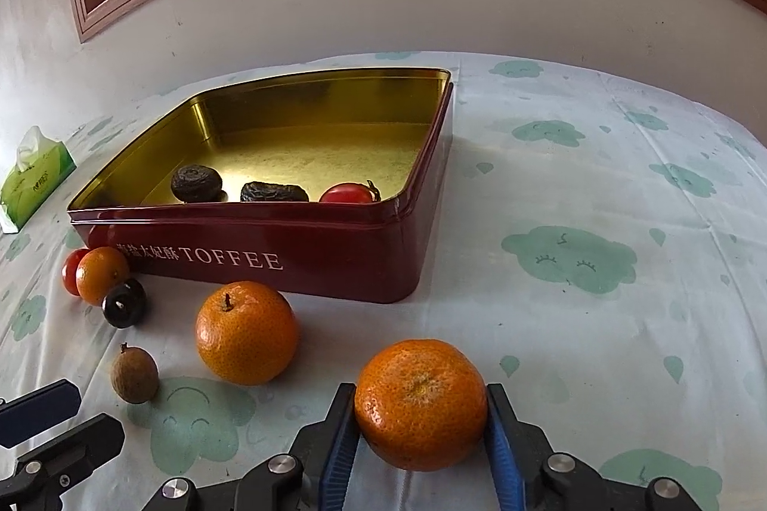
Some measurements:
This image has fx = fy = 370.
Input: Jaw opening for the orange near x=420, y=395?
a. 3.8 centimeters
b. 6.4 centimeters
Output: a. 3.8 centimeters
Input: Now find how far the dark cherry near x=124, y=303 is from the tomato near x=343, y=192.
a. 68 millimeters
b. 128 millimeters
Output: b. 128 millimeters
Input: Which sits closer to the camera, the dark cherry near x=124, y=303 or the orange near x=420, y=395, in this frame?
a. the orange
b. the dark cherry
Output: a. the orange
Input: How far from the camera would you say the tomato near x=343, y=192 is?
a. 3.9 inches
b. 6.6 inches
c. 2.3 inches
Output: b. 6.6 inches
